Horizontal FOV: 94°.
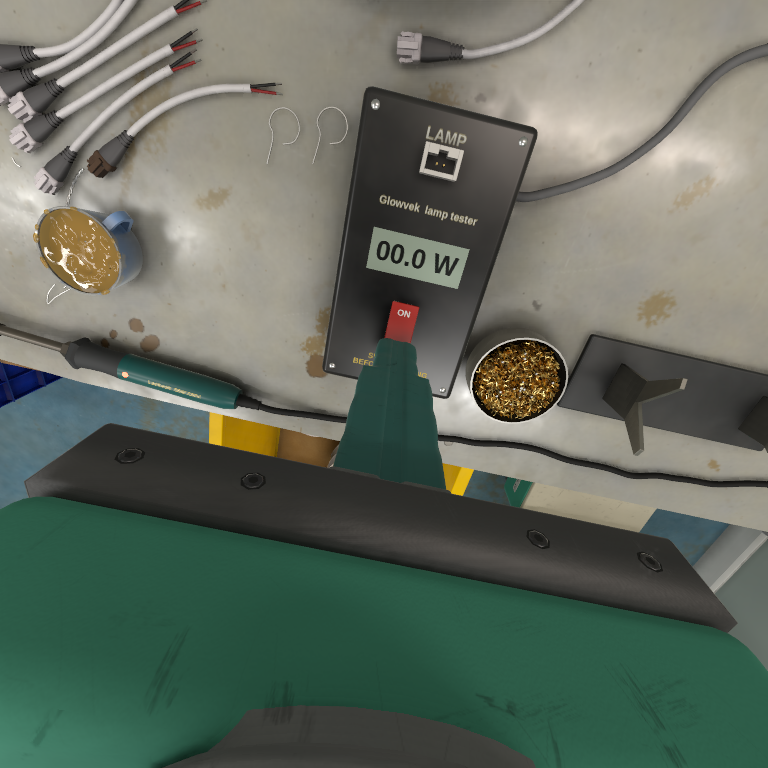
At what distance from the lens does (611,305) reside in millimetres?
248

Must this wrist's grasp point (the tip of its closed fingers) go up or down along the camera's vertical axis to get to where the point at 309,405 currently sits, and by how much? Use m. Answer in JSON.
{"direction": "down", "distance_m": 0.032}

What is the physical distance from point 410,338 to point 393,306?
0.021m

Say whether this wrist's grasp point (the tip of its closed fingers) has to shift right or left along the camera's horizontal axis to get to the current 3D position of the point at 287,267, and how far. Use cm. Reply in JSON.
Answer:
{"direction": "left", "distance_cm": 7.2}

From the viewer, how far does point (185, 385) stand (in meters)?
0.271

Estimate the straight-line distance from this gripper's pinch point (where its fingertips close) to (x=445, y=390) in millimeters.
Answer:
48

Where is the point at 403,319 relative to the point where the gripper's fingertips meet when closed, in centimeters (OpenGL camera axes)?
(0.6, 2.4, -0.5)

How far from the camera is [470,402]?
0.286 metres

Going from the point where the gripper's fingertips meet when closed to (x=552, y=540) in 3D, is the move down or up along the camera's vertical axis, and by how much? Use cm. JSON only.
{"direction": "down", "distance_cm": 4.6}

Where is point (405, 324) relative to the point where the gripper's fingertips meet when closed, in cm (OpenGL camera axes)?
(0.7, 2.1, -0.6)

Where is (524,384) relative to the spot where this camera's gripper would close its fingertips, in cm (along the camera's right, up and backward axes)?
(9.0, -1.4, -3.6)

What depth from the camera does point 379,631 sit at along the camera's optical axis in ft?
0.164

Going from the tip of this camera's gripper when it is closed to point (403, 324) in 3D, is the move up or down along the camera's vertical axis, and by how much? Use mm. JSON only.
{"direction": "up", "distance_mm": 21}

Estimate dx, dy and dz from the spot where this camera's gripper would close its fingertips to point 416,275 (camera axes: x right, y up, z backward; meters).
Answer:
(0.013, 0.048, 0.002)

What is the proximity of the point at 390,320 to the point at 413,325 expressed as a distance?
0.014m

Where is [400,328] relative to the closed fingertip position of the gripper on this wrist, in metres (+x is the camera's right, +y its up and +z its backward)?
(0.004, 0.019, -0.007)

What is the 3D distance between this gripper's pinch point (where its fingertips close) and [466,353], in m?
0.083

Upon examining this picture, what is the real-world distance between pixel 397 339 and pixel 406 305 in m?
0.021

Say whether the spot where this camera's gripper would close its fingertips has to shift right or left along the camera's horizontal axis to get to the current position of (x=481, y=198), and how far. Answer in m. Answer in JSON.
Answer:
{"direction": "right", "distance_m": 0.045}

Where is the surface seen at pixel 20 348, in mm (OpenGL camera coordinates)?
(-291, 28, -288)
